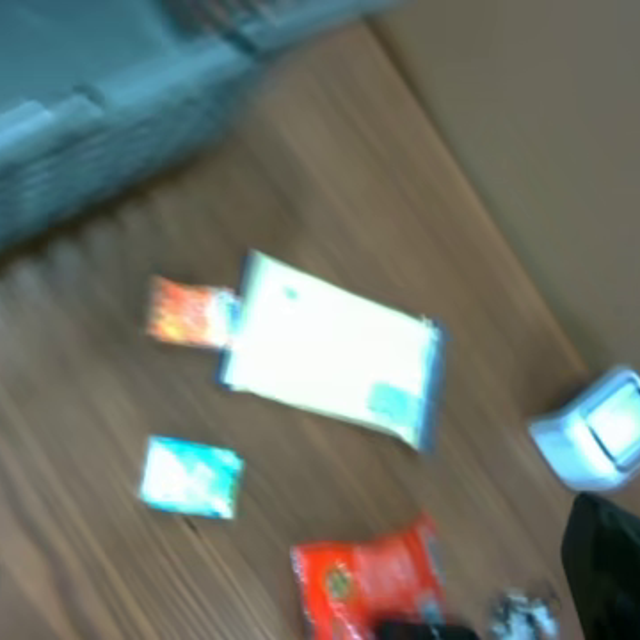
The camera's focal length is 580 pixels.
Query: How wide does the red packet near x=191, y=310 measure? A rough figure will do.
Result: ~0.05 metres
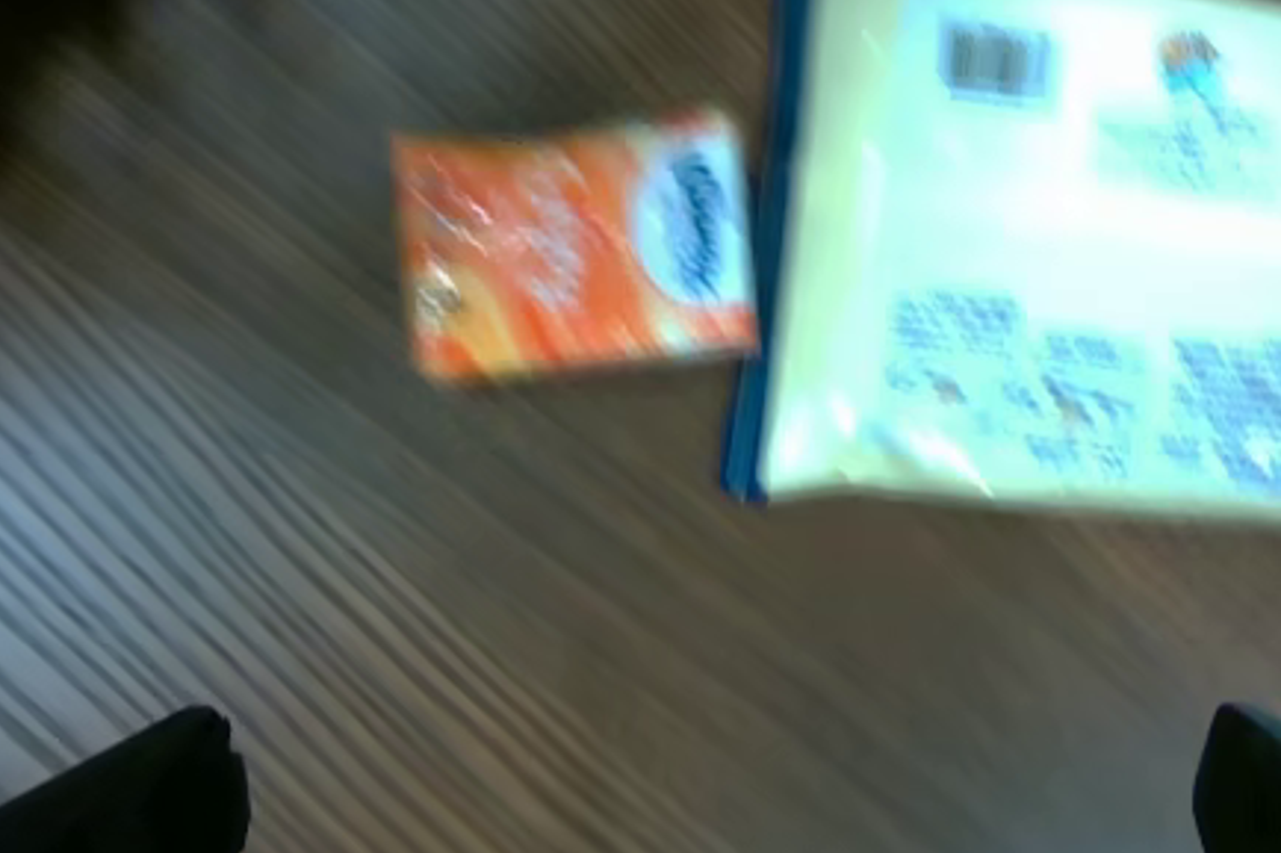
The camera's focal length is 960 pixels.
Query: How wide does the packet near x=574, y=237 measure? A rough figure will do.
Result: ~0.05 metres
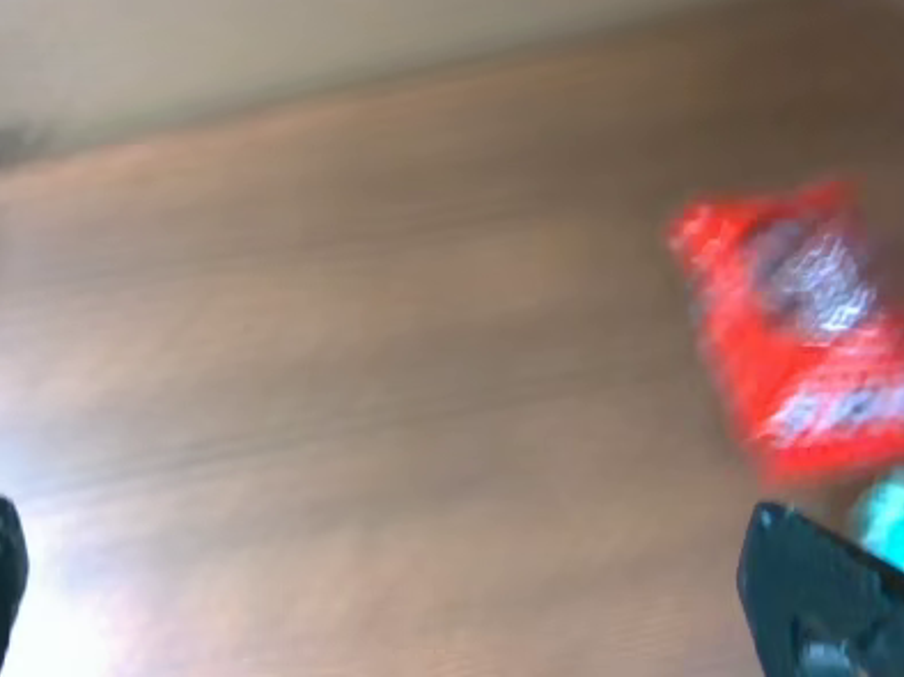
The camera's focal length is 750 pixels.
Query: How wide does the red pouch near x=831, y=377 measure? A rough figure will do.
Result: ~0.11 metres
